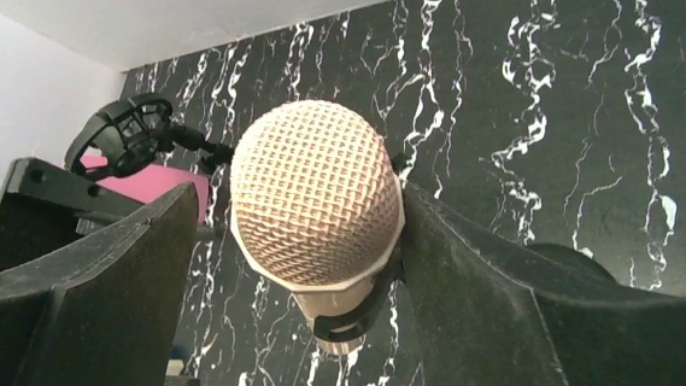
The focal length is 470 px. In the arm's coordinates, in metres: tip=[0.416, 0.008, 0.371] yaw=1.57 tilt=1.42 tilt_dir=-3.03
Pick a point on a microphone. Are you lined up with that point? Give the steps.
Microphone: pixel (317, 214)
Spot straight below the gripper: (555, 320)
Gap right in the image ≈ 0.024 m, after correcting for the viewing angle (in raw pixels, the point is left of the landing spot)
Gap up in the image ≈ -0.017 m, after correcting for the viewing angle (in raw pixels, the point is above the landing spot)
Image right, in the arm's axes = (cos(yaw), sin(yaw)) = (cos(1.57), sin(1.57)) = (0.001, 1.000)
Image up, in the arm's axes = (-sin(yaw), cos(yaw)) = (-1.000, 0.001)
Move = gap right * image right + gap up * image up = 0.024 * (0.001, 1.000) + (-0.017) * (-1.000, 0.001) = (0.017, 0.024) m
Target = tip + move = (0.416, 0.008) + (0.017, 0.024) = (0.433, 0.032) m
Length of the move = sqrt(0.017^2 + 0.024^2) = 0.029 m
Lined up (within 0.02 m)? 0.029 >= 0.02, so no
